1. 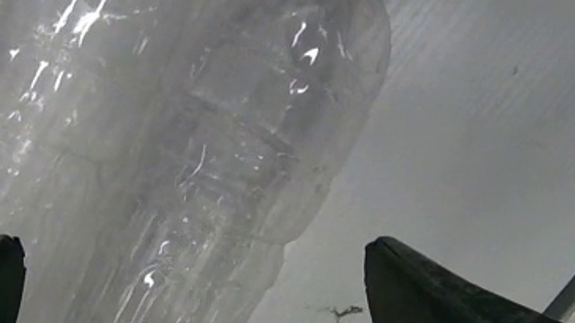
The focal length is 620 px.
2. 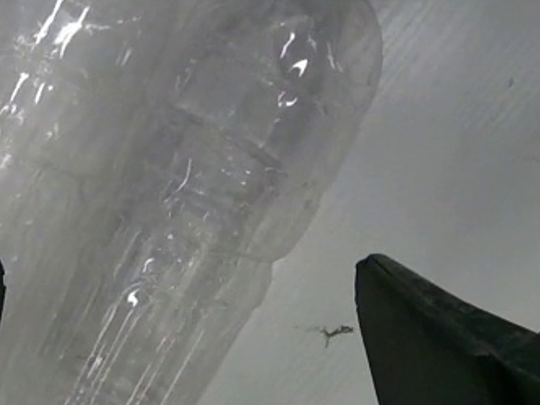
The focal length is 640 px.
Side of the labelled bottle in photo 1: left.
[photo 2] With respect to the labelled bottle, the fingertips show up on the right side of the frame.
